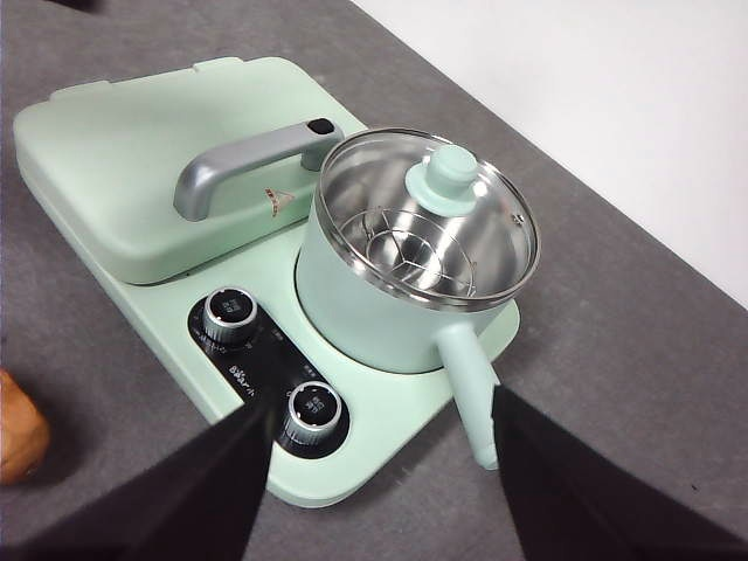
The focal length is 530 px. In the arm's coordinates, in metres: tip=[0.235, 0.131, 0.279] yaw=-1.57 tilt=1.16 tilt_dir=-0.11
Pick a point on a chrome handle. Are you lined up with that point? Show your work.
Chrome handle: pixel (251, 164)
Spot straight below the gripper: below the picture
Gap right in the picture ≈ -0.063 m
Gap up in the picture ≈ 0.242 m
Picture right, in the arm's axes = (cos(yaw), sin(yaw)) = (cos(-1.57), sin(-1.57)) = (0.001, -1.000)
Picture up, in the arm's axes = (-sin(yaw), cos(yaw)) = (1.000, 0.001)
Move = gap right · picture right + gap up · picture up = -0.063 · (0.001, -1.000) + 0.242 · (1.000, 0.001) = (0.242, 0.063) m
New position = tip + move = (0.235, 0.131) + (0.242, 0.063) = (0.477, 0.194) m
Distance to move = √(0.242² + 0.063²) = 0.250 m
Lined up (within 0.02 m)? 0.250 ≥ 0.02, so no
